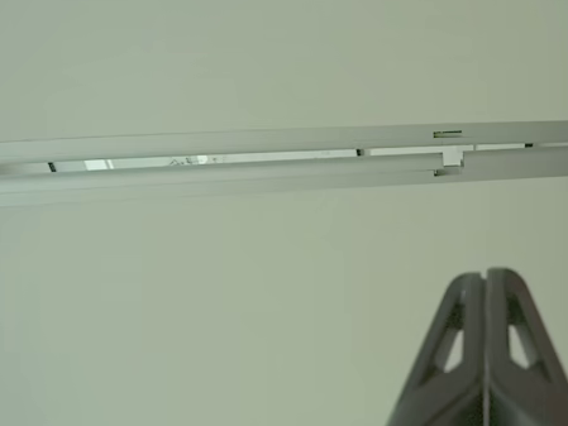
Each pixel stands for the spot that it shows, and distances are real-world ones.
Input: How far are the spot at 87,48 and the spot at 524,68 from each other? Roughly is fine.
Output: A string stretched from the spot at 87,48 to the spot at 524,68 would measure 50 centimetres.
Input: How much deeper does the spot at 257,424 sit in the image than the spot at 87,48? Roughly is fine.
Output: Seen from the camera, the spot at 257,424 lies further off than the spot at 87,48 by about 25 centimetres.
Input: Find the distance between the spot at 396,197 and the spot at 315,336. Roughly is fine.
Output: The actual distance between the spot at 396,197 and the spot at 315,336 is close to 27 centimetres.
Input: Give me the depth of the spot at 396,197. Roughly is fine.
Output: Seen from the camera, the spot at 396,197 lies at a depth of 81 centimetres.
